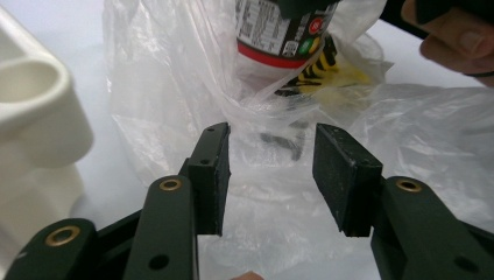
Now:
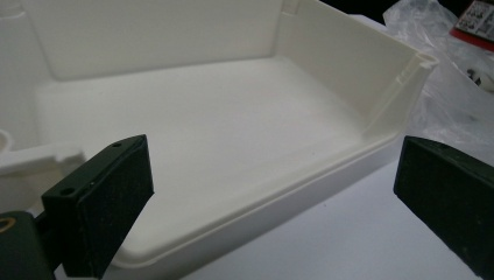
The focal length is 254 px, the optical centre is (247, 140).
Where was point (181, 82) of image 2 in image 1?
out of view
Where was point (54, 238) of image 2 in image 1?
on the gripper
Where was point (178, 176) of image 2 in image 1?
out of view
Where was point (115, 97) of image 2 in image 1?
out of view
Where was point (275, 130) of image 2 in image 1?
out of view
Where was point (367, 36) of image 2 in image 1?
out of view
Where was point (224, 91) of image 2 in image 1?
out of view
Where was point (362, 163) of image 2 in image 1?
out of view
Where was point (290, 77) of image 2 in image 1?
out of view
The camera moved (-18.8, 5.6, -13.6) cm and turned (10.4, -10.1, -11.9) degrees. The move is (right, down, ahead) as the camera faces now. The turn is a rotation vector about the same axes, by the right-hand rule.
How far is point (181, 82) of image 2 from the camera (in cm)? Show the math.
In image 1: out of view, so can't triangulate
Depth ≈ 26.0 cm
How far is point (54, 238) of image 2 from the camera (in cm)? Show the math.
In image 1: it moves with the camera, so can't triangulate
Depth ≈ 5.8 cm
